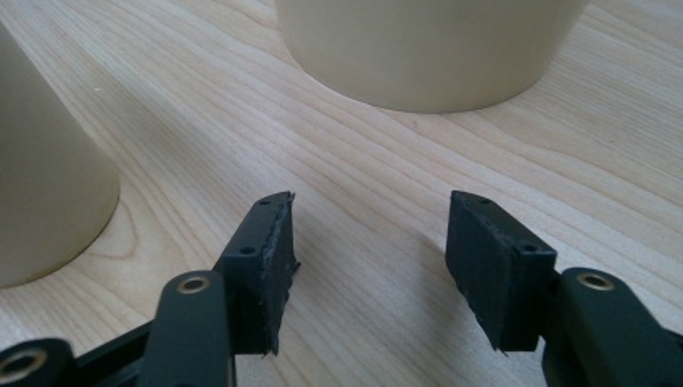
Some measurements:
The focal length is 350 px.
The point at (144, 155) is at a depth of 13 centimetres.
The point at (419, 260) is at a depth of 11 centimetres.
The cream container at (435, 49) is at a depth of 12 centimetres.
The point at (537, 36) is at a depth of 12 centimetres.
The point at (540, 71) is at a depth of 14 centimetres.
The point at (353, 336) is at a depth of 10 centimetres.
